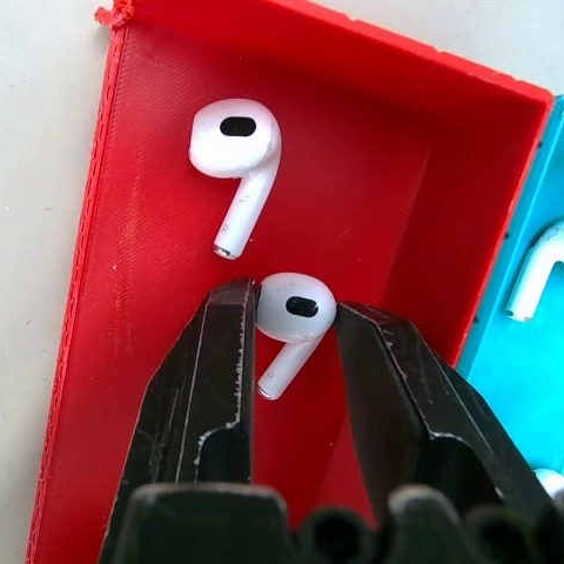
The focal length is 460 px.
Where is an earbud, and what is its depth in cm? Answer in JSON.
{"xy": [235, 143], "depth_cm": 8.6}
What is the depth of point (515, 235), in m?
0.085
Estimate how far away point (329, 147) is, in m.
0.101
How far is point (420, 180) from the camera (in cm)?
10.6
